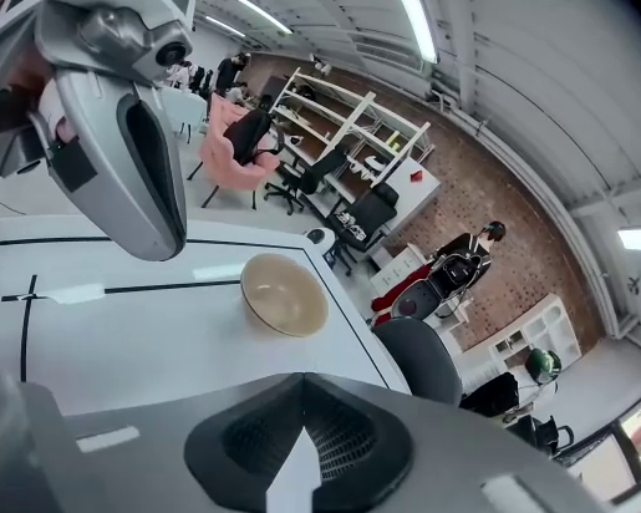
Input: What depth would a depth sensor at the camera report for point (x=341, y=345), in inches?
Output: Approx. 11.2 in.
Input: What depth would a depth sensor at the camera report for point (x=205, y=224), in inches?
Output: Approx. 11.1 in.
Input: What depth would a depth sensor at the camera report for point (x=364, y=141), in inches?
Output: Approx. 117.5 in.
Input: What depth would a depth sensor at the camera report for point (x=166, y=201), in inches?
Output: Approx. 3.7 in.
